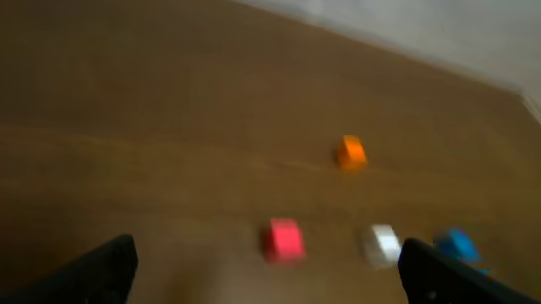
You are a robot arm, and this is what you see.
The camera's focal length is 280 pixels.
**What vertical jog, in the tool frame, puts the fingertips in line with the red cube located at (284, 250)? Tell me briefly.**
It's 0.116 m down in the gripper's frame.

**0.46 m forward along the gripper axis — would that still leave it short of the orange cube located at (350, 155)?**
no

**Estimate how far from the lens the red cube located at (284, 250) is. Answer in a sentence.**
Seen from the camera, the red cube located at (284, 250) lies at a depth of 0.249 m.

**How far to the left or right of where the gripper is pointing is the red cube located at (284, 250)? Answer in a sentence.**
The lateral offset of the red cube located at (284, 250) from the gripper fingertips is 0.011 m to the right.

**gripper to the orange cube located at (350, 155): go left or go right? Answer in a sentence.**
In this image, the orange cube located at (350, 155) sits on the gripper's right.

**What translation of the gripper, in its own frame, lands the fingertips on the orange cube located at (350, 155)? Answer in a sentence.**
You'd move 0.093 m to the right, 0.084 m down and 0.243 m forward.

